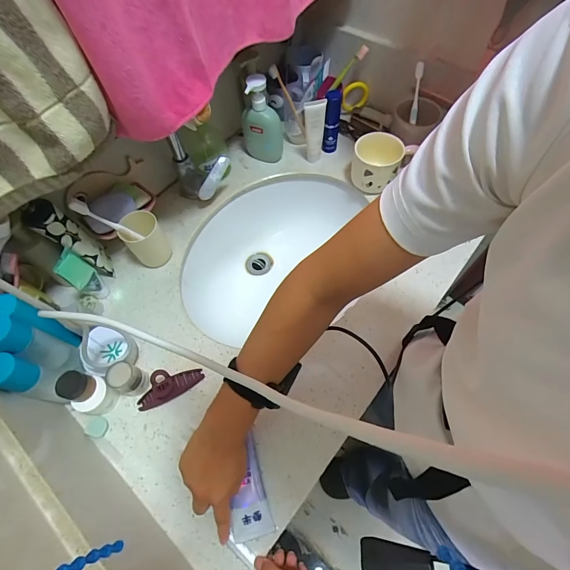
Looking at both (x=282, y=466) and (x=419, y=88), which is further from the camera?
(x=419, y=88)

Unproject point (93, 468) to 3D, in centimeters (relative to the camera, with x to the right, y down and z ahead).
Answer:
(-26.3, 25.3, 45.0)

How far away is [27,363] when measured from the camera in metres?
0.42

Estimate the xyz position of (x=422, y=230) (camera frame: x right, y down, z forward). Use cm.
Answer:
(10.0, -4.0, 23.7)

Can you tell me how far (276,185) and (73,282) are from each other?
0.44 meters

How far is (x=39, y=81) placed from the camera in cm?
32.9

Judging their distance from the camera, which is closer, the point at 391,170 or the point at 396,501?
the point at 396,501

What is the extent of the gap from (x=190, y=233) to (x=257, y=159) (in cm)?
23.5

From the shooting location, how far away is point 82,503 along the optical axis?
1.361 feet

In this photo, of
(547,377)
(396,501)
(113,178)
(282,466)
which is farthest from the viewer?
(113,178)

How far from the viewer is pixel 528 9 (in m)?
0.49

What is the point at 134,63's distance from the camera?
36.6 centimetres

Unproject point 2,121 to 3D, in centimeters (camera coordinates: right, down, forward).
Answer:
(-29.3, -17.0, 33.9)

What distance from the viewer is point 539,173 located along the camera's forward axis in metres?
0.17

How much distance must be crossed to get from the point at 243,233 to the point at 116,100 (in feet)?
1.37

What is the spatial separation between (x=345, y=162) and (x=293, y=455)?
1.941 feet

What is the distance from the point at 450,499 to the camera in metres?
0.34

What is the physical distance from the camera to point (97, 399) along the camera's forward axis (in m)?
0.48

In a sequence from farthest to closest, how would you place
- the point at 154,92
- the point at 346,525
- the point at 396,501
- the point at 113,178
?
1. the point at 346,525
2. the point at 113,178
3. the point at 396,501
4. the point at 154,92

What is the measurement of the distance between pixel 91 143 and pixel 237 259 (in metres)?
0.47

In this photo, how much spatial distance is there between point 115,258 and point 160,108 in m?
0.33

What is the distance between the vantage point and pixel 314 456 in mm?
464

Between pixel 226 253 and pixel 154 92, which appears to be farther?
pixel 226 253
